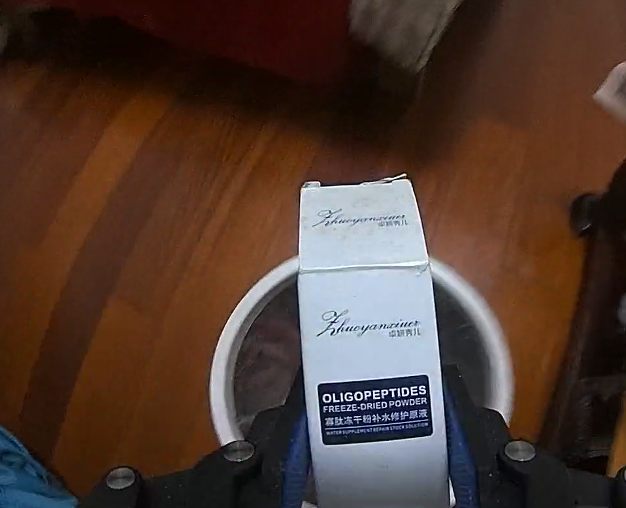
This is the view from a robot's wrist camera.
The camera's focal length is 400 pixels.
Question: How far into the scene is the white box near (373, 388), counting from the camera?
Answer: 9.5 centimetres

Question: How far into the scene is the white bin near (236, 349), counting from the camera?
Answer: 33.1 centimetres

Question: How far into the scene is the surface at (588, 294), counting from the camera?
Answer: 50.3 centimetres

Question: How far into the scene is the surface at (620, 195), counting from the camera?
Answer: 48.0 centimetres

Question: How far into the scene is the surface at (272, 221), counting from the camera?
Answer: 66.2 centimetres

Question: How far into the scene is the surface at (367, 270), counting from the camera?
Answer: 10.2 centimetres

